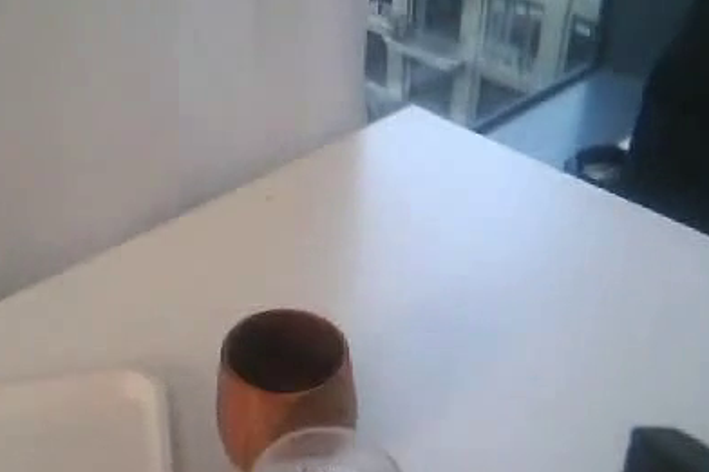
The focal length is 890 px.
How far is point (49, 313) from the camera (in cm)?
61.7
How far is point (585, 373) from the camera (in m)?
0.546
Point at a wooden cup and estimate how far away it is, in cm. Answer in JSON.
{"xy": [284, 375], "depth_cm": 49.7}
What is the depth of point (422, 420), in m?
0.519
